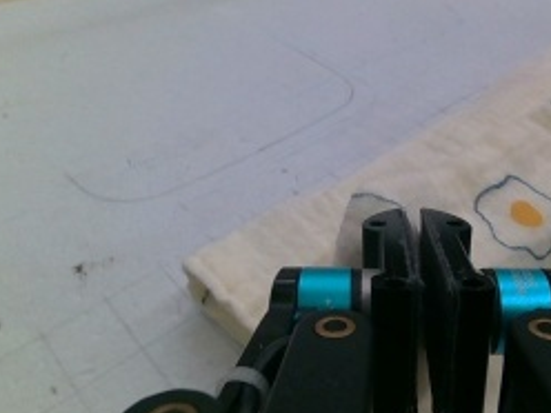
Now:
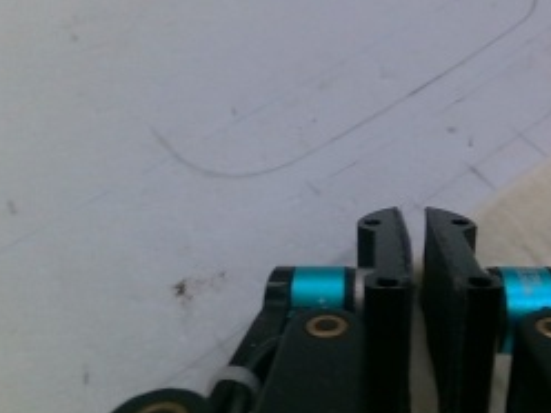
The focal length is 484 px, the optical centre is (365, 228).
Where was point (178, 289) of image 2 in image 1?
[77, 269]
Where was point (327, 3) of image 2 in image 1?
[205, 96]
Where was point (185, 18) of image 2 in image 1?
[96, 104]
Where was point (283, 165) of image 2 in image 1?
[162, 193]
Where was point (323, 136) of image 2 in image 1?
[193, 176]
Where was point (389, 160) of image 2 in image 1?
[239, 189]
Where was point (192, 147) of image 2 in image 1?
[95, 184]
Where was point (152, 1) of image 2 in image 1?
[71, 92]
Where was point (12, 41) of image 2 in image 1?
out of view
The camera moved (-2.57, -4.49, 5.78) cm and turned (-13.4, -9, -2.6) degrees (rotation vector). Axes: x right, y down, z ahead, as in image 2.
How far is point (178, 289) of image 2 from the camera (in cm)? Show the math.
Match in image 1: (77, 269)
Lens distortion: small
Corrected for the turn = (77, 269) rotated by (13.4, 9, 2.6) degrees = (171, 145)
Disparity in y = 145 - 289 = -144 px
Pixels from centre = 145 - 228 = -83 px
Depth = (focal length · move down - pixels from centre · move ahead) / disparity = (484 · (-4.49) - (-83) · 5.78) / (-144) = (-2173.16 - (-479.74)) / (-144) = -1693.42 / (-144) = 11.8 cm
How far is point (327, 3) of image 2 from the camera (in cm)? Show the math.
Match in image 1: (205, 96)
Lens distortion: small
Corrected for the turn = (205, 96) rotated by (13.4, 9, 2.6) degrees = (284, -34)
Disparity in x = 284 - 327 = -43 px
Pixels from centre = 284 - 365 = -81 px
Depth = (focal length · move right - pixels from centre · move ahead) / disparity = (484 · (-2.57) - (-81) · 5.78) / (-43) = (-1243.88 - (-468.18)) / (-43) = -775.7 / (-43) = 18.0 cm
